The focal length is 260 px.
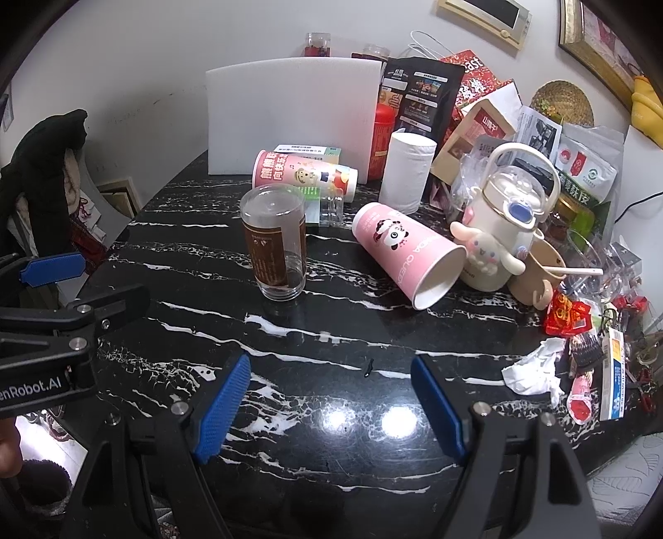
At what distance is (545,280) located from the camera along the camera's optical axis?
0.248m

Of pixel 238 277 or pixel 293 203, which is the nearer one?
pixel 293 203

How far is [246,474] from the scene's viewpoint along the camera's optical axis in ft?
0.560

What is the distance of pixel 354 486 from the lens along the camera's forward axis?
0.170 metres

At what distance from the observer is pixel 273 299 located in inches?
11.36

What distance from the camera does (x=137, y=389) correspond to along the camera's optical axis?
0.670 feet

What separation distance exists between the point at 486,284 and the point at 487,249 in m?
0.065

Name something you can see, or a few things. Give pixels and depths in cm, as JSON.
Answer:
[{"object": "pink panda paper cup", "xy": [408, 253], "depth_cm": 25.6}, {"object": "cream kettle", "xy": [504, 232], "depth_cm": 23.0}]

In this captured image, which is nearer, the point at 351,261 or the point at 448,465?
the point at 448,465

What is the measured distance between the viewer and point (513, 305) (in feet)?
0.998

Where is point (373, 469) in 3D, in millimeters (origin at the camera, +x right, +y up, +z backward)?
(38, -162, -181)

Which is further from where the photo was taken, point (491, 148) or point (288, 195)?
point (491, 148)

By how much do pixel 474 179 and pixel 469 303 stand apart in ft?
0.590

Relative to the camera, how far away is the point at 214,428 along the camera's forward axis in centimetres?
6.9

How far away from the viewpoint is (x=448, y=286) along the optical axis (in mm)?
293

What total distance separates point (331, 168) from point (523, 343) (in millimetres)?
388

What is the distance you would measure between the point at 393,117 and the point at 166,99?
69.6 centimetres

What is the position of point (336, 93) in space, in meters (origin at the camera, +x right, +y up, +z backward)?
(0.011, 0.330, -0.346)
